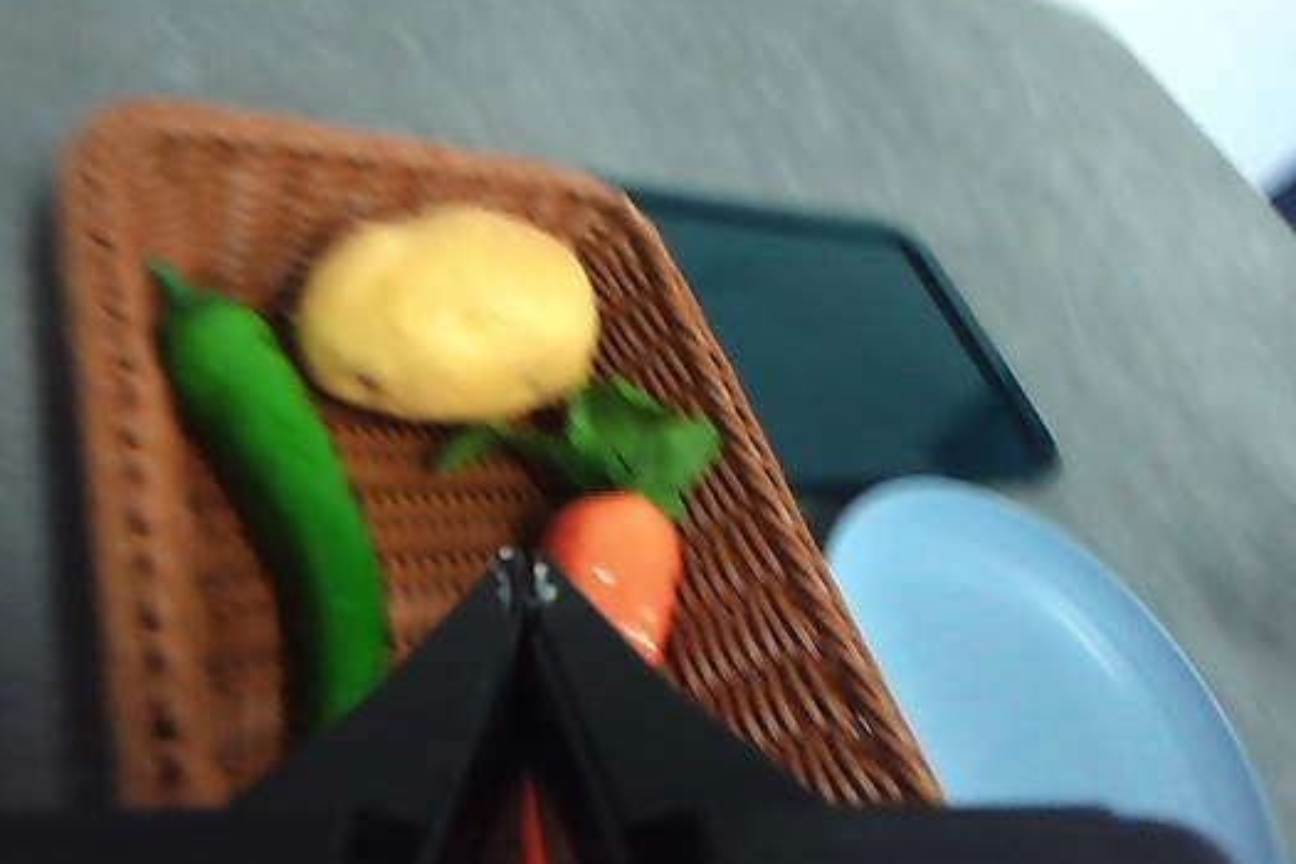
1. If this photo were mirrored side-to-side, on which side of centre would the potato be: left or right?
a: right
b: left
a
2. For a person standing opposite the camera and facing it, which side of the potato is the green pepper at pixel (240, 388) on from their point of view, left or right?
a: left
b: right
b
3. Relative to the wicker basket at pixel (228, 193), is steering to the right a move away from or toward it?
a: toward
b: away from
b
